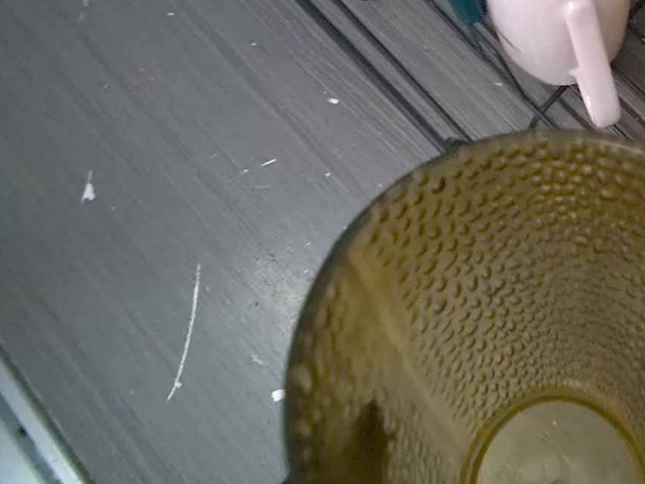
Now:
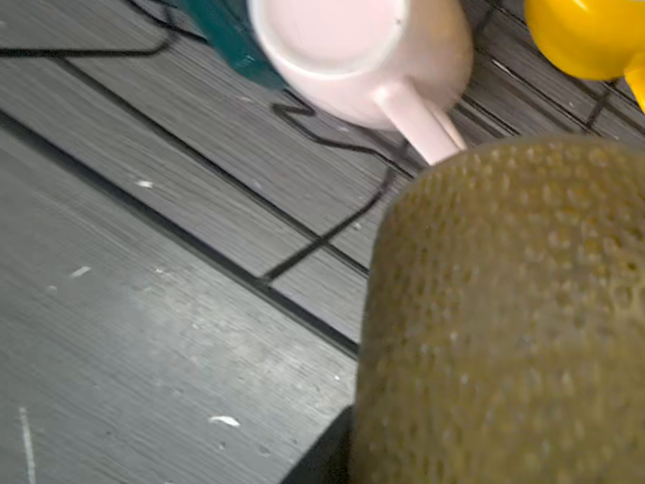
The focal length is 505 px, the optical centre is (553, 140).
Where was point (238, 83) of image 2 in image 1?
[424, 34]
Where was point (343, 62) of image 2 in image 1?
out of view
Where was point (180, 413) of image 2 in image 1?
hidden
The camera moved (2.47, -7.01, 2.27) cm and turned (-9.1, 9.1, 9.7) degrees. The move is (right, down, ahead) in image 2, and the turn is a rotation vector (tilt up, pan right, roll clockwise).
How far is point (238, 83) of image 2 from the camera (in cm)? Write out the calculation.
Same point in image 1: (424, 34)
Lens distortion: small, but non-square pixels can throw off triangulation
Depth by eye ≈ 29.3 cm
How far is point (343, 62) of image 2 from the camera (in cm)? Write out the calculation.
Same point in image 1: out of view, so can't triangulate
Depth by eye ≈ 17.0 cm
